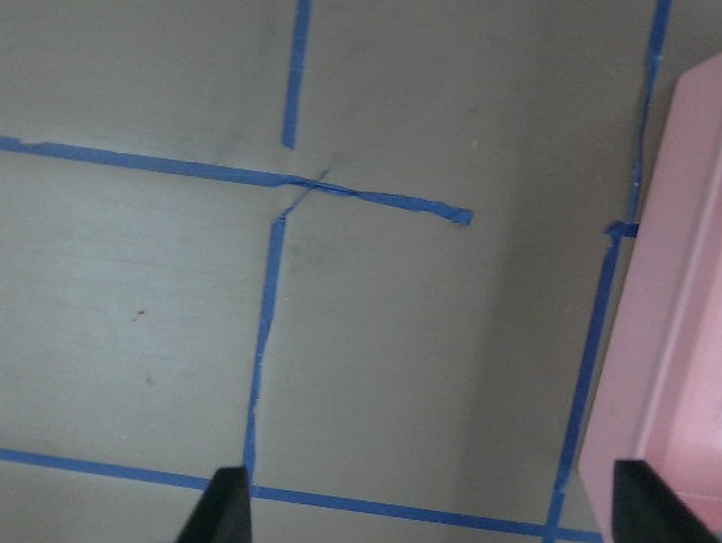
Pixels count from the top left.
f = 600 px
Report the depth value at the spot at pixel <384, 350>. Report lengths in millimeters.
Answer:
Maybe 439 millimeters.
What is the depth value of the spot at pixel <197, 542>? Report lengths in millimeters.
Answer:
The spot at pixel <197, 542> sits about 115 millimeters away.
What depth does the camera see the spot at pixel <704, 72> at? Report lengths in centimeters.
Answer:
Roughly 35.0 centimeters from the viewpoint.
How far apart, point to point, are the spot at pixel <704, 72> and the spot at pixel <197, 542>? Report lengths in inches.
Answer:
Estimated: 14.8 inches.
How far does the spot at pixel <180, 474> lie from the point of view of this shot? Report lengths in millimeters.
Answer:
469 millimeters, roughly.
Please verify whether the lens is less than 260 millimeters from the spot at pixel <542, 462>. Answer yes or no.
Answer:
No.
